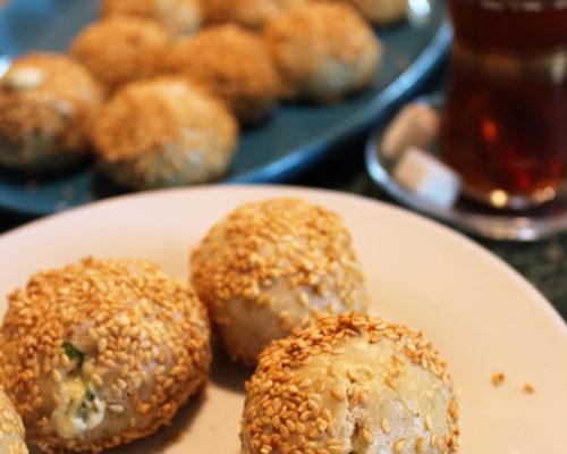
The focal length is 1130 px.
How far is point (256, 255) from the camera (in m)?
0.32
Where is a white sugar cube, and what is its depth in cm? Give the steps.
Pixel: (428, 177)
Opposite edges: (399, 159), (456, 196)
Span in pixels = √((456 - 399)² + (196 - 159)²) = 68 px
Physical span ≈ 2.5 cm
Depth = focal length · physical span / span in pixels = 1130 · 2.5 / 68 = 41.5 cm
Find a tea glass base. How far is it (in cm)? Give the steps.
Pixel: (512, 199)
Opposite edges: (463, 194), (558, 196)
Span in pixels = √((558 - 463)² + (196 - 194)²) = 95 px
Physical span ≈ 3.4 cm
Depth = focal length · physical span / span in pixels = 1130 · 3.4 / 95 = 40.4 cm
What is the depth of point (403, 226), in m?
0.35
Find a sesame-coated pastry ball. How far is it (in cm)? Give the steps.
Pixel: (276, 271)
Opposite edges: (205, 303), (350, 240)
Span in pixels = √((350 - 205)² + (303 - 240)²) = 158 px
Physical span ≈ 4.4 cm
Depth = focal length · physical span / span in pixels = 1130 · 4.4 / 158 = 31.5 cm
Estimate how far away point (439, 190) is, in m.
0.41
